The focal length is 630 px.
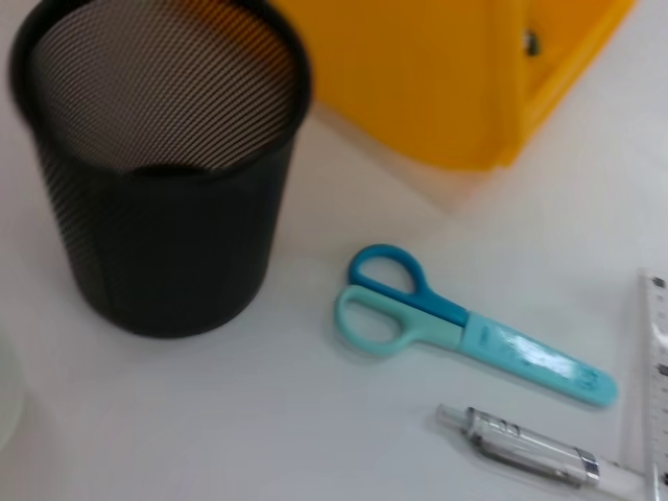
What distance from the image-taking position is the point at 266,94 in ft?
0.703

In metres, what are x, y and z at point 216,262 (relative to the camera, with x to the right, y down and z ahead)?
(-0.036, 0.003, 0.207)

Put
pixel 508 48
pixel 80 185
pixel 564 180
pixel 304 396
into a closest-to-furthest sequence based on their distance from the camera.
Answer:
pixel 80 185, pixel 508 48, pixel 304 396, pixel 564 180

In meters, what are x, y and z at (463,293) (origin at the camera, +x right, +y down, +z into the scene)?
(0.060, 0.018, 0.281)

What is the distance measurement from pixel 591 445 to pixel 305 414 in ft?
0.378

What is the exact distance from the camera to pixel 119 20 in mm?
201

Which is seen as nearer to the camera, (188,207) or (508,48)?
(188,207)

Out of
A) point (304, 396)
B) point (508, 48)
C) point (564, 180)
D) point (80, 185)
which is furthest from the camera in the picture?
point (564, 180)

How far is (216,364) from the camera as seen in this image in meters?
0.244

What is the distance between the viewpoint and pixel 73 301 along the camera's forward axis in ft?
0.807

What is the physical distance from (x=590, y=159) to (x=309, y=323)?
182mm

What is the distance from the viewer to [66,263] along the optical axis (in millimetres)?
253

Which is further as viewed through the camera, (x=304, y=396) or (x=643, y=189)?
(x=643, y=189)

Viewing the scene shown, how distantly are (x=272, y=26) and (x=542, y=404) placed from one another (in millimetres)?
180

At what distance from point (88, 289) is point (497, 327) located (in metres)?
0.161

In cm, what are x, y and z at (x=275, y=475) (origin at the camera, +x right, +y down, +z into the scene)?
(-1.9, 7.9, 22.8)

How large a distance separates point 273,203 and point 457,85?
0.305 feet

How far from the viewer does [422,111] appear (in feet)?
0.892

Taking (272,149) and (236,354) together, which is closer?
(272,149)

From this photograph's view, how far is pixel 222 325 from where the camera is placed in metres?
0.252

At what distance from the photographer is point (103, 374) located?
0.770 ft

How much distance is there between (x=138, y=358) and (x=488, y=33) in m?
0.171

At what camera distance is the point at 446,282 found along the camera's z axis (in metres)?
0.282
